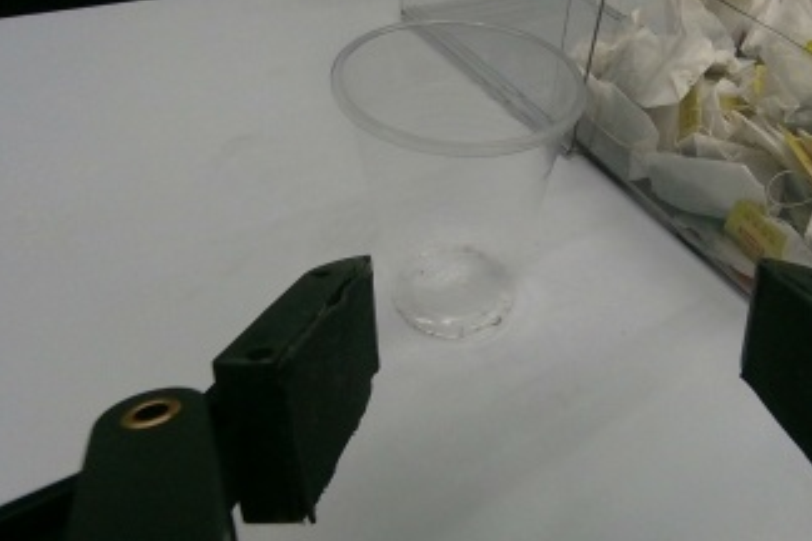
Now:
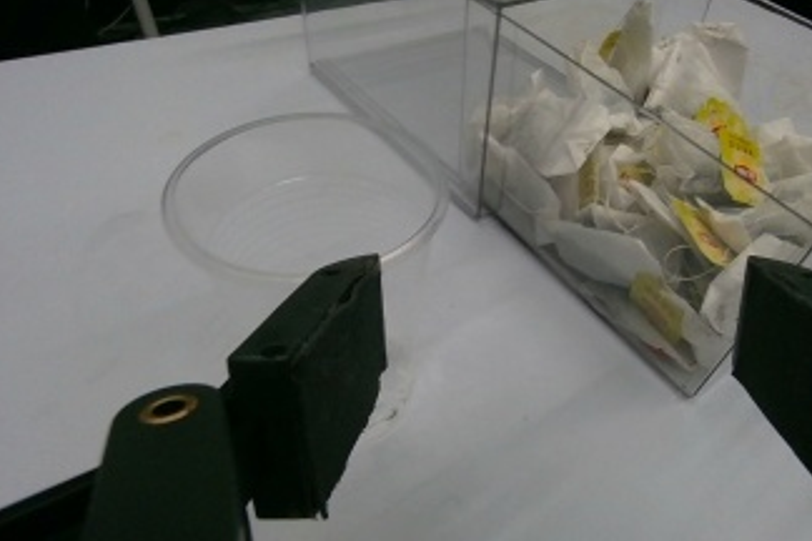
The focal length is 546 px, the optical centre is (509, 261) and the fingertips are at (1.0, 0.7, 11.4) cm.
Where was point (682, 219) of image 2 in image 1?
[789, 144]
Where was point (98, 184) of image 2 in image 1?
[212, 110]
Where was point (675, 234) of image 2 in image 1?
[777, 163]
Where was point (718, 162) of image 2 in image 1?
out of view
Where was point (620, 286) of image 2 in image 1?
[715, 218]
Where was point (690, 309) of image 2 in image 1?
[794, 232]
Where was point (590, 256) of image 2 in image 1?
[687, 187]
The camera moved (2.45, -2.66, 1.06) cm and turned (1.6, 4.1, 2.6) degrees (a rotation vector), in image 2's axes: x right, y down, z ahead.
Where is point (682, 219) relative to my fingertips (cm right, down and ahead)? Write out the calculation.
In image 1: (789, 144)
Lens distortion: small
Corrected for the turn = (789, 144) rotated by (-1.6, -4.1, -2.6) degrees = (735, 152)
Shift in y = 152 - 219 = -67 px
Pixels from centre = 152 - 261 = -109 px
Depth = (focal length × move down - pixels from centre × move ahead) / shift = (546 × (-2.66) - (-109) × 1.06) / (-67) = (-1452.36 - (-115.54)) / (-67) = -1336.82 / (-67) = 20.0 cm
Right of the camera = (x - centre x) × depth / focal length = (682 - 509) × 20.0 / 546 = 6.3 cm
Down from the camera = (y - centre y) × depth / focal length = (219 - 261) × 20.0 / 546 = -1.5 cm
Offset = (right, down, depth) - fingertips = (6.3, -1.5, 20.0) - (1.0, 0.7, 11.4) = (5.3, -2.2, 8.6) cm
Between the fingers? no
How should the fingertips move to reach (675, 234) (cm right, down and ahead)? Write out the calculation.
In image 1: (777, 163)
Lens distortion: small
Corrected for the turn = (777, 163) rotated by (-1.6, -4.1, -2.6) degrees = (725, 171)
Shift in y = 171 - 234 = -63 px
Pixels from centre = 171 - 261 = -90 px
Depth = (focal length × move down - pixels from centre × move ahead) / shift = (546 × (-2.66) - (-90) × 1.06) / (-63) = (-1452.36 - (-95.4)) / (-63) = -1356.96 / (-63) = 21.5 cm
Right of the camera = (x - centre x) × depth / focal length = (675 - 509) × 21.5 / 546 = 6.5 cm
Down from the camera = (y - centre y) × depth / focal length = (234 - 261) × 21.5 / 546 = -1.1 cm
Offset = (right, down, depth) - fingertips = (6.5, -1.1, 21.5) - (1.0, 0.7, 11.4) = (5.5, -1.8, 10.1) cm
Between the fingers? no
